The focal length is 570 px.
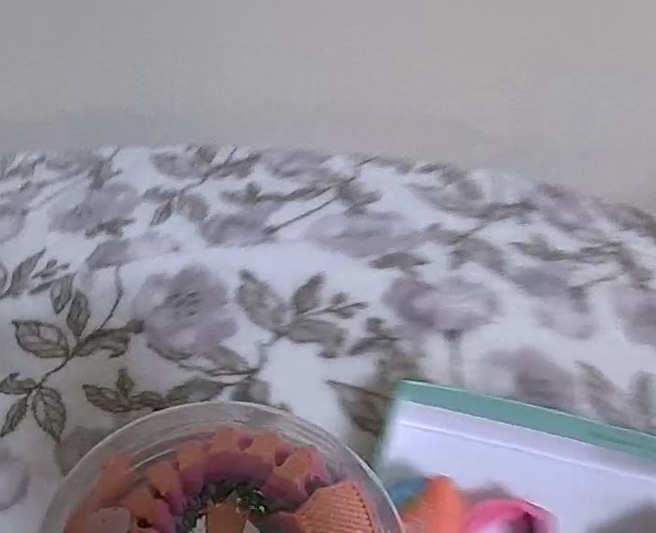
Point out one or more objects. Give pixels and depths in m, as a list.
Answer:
- teal-edged box [563, 441]: 0.260 m

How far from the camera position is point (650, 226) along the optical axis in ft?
1.352

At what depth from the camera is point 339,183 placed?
431 mm

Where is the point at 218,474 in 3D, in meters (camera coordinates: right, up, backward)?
(-0.019, -0.036, -0.093)

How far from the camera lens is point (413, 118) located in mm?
444

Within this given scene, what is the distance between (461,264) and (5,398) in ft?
0.973

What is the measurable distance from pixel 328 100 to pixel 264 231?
0.441 feet

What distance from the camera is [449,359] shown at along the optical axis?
0.312 meters

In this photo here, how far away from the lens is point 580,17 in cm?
37.5

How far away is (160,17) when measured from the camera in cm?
42.8

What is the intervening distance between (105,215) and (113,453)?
1.155ft

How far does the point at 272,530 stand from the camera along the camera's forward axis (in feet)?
0.284

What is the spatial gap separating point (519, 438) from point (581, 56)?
300 mm

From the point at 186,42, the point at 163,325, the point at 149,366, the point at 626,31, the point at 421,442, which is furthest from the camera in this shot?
the point at 186,42

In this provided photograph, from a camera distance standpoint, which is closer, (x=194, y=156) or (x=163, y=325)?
(x=163, y=325)

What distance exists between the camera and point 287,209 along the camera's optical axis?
40.8 centimetres

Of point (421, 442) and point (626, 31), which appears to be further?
point (626, 31)

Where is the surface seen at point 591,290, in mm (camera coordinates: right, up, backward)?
(179, -7, -355)
